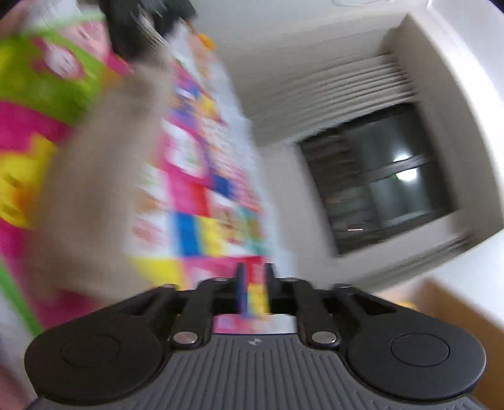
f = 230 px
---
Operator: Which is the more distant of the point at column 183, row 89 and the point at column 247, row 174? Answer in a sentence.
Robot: The point at column 247, row 174 lies farther out.
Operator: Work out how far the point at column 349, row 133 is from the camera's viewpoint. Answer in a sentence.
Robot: The point at column 349, row 133 sits about 2.27 m away.
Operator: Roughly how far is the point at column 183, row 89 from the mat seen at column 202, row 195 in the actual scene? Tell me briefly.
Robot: Roughly 0.39 m in a straight line.
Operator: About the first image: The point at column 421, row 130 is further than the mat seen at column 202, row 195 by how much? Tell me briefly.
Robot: Around 1.44 m, I think.
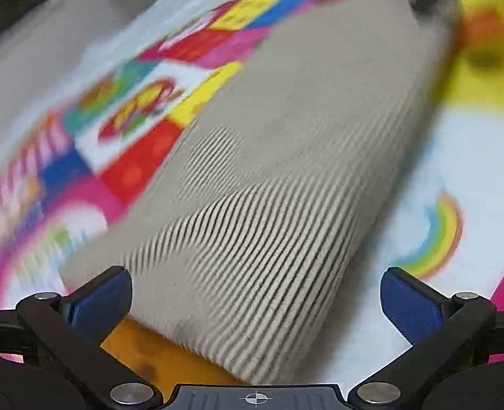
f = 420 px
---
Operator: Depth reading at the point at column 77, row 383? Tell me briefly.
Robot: Close to 0.07 m.
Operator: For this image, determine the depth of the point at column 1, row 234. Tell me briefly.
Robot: Around 0.47 m.
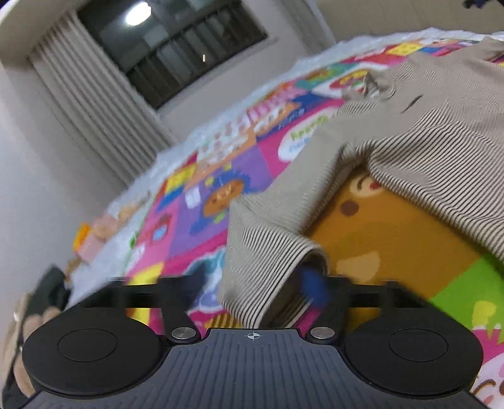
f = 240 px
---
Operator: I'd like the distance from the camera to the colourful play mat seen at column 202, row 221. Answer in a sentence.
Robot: It's roughly 0.36 m from the lens.
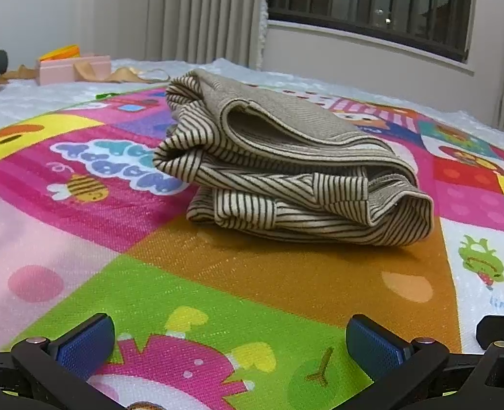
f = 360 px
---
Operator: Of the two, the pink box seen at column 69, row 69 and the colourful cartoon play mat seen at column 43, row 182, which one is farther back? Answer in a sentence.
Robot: That's the pink box.
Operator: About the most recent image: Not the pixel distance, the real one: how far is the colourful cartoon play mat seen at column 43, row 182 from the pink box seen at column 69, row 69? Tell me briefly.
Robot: Looks like 0.70 m.
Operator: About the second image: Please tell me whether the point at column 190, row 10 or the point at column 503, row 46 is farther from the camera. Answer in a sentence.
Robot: The point at column 190, row 10 is further.
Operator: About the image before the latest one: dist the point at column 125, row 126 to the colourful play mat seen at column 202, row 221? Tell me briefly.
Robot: Roughly 1.83 m.
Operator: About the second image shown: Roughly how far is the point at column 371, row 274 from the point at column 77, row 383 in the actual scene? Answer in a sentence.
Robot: It comes to 0.16 m.
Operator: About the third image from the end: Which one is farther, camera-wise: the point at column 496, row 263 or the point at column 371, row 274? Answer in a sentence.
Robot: The point at column 371, row 274 is further away.
